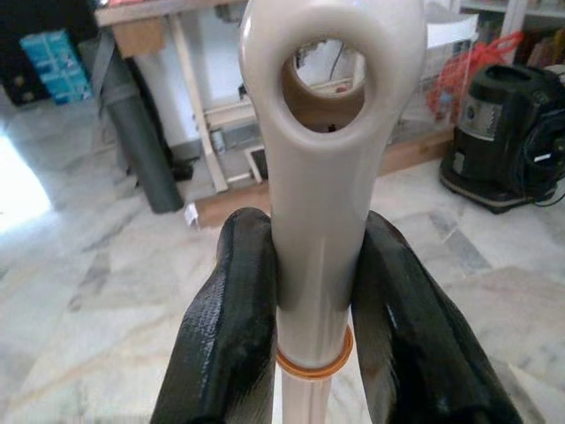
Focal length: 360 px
Taking point x=365, y=162 as the reference, point x=526, y=276 is farther away by 90 centimetres.
Along the camera's viewing axis, point x=56, y=341 is 98 centimetres out.
As far as I can tell, point x=195, y=94 is 135 centimetres from the camera.
The estimated distance from point x=536, y=176 to point x=365, y=162 is 127 centimetres.
